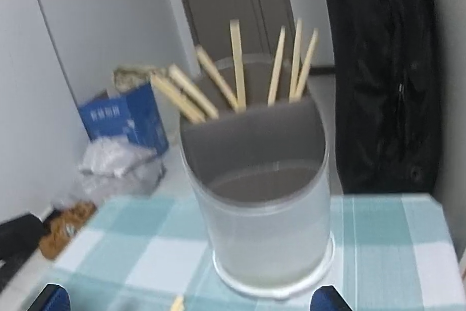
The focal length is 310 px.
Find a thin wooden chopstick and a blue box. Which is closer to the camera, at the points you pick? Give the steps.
Thin wooden chopstick: at (189, 90), depth ~ 24.4 cm
Blue box: at (131, 115), depth ~ 130.3 cm
Comparison: 24.4 < 130.3
Answer: thin wooden chopstick
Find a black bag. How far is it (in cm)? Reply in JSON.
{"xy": [380, 1], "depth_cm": 26.5}
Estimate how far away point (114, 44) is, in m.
1.587
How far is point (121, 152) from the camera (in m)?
1.291
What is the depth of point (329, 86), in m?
1.891
